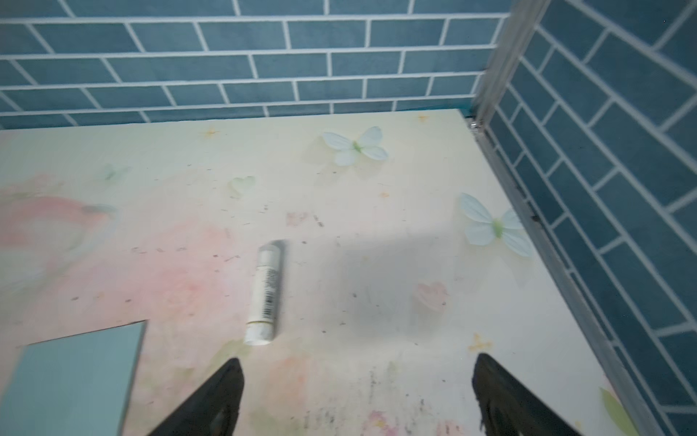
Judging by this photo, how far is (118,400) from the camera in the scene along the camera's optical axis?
0.732ft

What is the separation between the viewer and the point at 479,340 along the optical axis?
0.858ft

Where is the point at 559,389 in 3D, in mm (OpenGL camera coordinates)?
(201, -147, -239)

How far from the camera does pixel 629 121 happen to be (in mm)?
264

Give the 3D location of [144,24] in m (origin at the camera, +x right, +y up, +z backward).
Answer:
(-0.298, 0.270, -0.348)

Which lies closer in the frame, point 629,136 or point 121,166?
point 629,136

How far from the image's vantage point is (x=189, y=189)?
0.355 metres

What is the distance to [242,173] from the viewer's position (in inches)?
14.74

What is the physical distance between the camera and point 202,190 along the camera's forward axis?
0.355 m

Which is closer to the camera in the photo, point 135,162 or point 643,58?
point 643,58

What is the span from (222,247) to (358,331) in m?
0.194

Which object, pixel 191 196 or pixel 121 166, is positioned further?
pixel 121 166

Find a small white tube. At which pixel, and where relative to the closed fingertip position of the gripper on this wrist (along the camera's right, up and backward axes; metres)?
(264,295), offset (-0.093, -0.015, -0.161)

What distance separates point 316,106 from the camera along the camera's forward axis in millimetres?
474

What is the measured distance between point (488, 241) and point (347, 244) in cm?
18.7

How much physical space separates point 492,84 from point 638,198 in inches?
11.12

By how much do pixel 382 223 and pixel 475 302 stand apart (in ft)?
0.465

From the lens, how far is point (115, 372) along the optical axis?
235 mm
